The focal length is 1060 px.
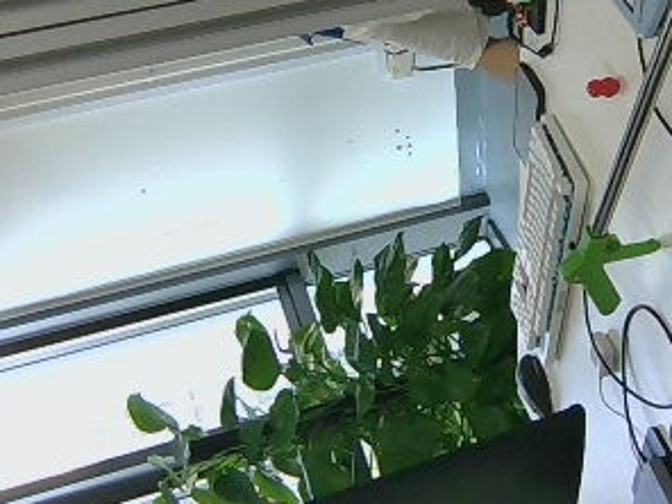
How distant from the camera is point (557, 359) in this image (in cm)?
159.9

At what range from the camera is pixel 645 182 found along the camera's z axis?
111.9 cm

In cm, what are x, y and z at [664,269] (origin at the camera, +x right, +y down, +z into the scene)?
(35.8, 2.0, 113.3)

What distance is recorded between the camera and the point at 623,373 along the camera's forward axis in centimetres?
133.0

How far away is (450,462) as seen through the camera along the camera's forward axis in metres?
1.076

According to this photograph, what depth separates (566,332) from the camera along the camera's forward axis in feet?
5.019

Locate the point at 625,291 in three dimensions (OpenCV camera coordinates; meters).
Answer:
(0.351, 0.049, 1.267)

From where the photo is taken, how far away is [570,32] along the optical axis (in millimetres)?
1219

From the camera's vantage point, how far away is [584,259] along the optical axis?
3.596 ft

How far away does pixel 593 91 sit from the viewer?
3.704 feet

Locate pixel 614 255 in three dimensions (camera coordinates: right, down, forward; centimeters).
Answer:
(29.6, 0.5, 111.1)

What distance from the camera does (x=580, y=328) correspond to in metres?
1.455
